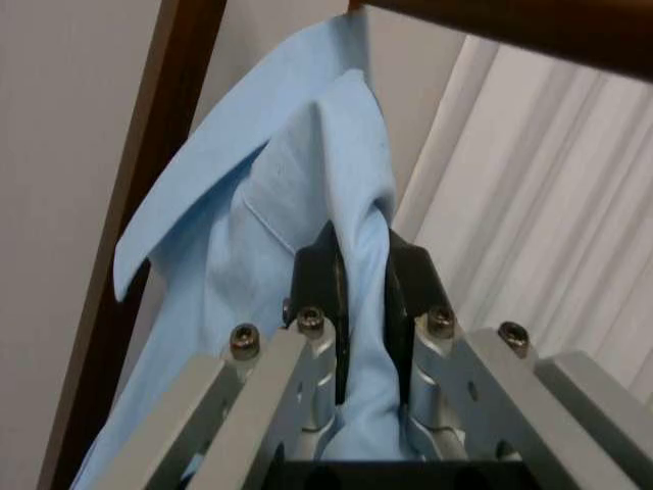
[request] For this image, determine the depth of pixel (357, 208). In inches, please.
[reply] approximately 4.3 inches
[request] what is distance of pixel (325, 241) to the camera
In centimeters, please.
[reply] approximately 11.4 centimeters
